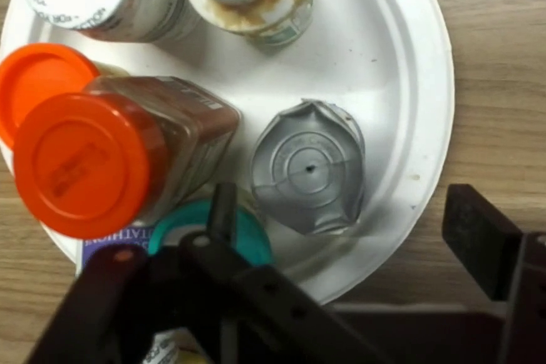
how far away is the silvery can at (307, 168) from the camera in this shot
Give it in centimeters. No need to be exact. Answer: 16 centimeters, roughly.
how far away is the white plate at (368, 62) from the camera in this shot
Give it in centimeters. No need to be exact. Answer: 22 centimeters, roughly.
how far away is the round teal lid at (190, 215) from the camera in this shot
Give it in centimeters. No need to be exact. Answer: 18 centimeters, roughly.
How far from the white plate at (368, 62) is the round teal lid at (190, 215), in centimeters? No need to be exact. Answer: It comes to 11 centimeters.
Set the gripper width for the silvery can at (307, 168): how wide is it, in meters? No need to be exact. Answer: Something like 0.04 meters.
